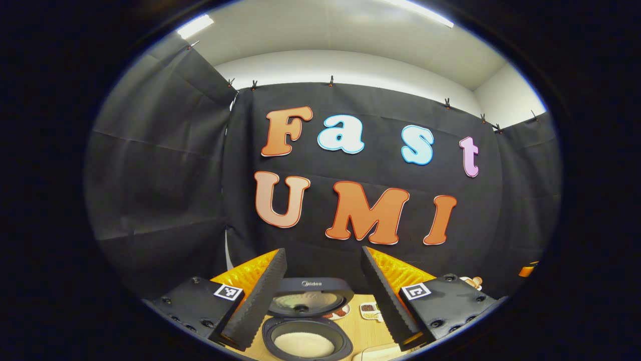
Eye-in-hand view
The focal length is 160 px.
[INFO] the open rice cooker lid at (308, 289) depth from viewpoint: 23.8 cm
[INFO] the point at (364, 141) ↔ the open rice cooker lid at (308, 289) distance: 70.4 cm
[INFO] the point at (303, 162) range from camera: 77.2 cm
[INFO] the point at (393, 98) camera depth: 71.6 cm
